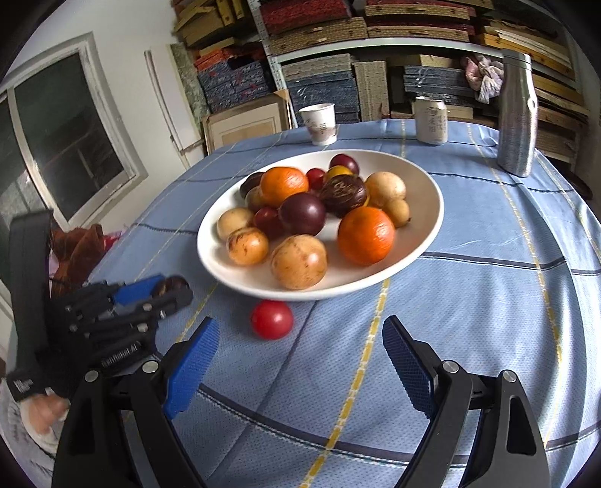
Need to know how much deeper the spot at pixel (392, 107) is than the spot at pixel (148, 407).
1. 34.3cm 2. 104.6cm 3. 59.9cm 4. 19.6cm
2.
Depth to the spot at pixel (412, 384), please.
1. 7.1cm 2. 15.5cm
1.
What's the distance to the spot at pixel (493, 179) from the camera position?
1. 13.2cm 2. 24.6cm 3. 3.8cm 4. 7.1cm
2.
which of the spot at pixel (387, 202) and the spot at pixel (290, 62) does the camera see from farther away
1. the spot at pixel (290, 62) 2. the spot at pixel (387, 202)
1.
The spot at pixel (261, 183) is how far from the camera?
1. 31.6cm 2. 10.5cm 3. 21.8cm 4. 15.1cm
3.
